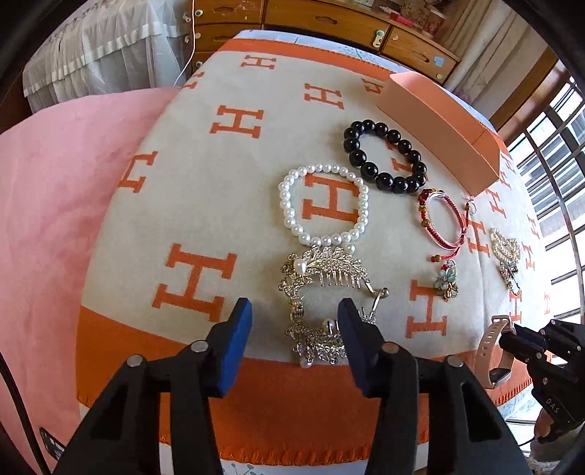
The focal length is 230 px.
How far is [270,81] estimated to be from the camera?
0.740 ft

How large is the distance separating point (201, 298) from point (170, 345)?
37mm

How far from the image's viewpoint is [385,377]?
6.4 centimetres

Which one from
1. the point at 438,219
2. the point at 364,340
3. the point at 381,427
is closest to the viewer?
the point at 381,427

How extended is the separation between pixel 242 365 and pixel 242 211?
10.1 cm

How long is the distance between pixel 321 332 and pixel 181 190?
139 mm

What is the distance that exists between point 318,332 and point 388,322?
0.053 meters

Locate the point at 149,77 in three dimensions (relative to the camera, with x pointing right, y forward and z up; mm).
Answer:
(-690, 728, 792)

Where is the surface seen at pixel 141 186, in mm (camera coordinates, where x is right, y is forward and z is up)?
(-120, 149, 42)

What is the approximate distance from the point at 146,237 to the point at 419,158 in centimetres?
25.5

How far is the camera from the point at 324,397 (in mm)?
115

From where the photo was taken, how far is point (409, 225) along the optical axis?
175 millimetres

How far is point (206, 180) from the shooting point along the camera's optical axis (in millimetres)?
160

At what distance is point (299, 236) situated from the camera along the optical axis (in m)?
0.151

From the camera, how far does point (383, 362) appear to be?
0.228 feet

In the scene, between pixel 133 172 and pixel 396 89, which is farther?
pixel 396 89

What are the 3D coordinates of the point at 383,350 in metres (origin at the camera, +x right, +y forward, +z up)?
(0.034, 0.072, -0.042)

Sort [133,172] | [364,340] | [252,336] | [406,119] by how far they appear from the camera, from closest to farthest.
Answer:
[364,340] → [252,336] → [133,172] → [406,119]

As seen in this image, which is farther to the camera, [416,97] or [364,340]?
[416,97]

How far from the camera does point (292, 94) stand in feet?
0.720

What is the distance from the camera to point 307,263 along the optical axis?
5.59 inches

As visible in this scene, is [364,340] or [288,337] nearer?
[364,340]

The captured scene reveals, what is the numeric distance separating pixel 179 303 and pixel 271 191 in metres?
0.101
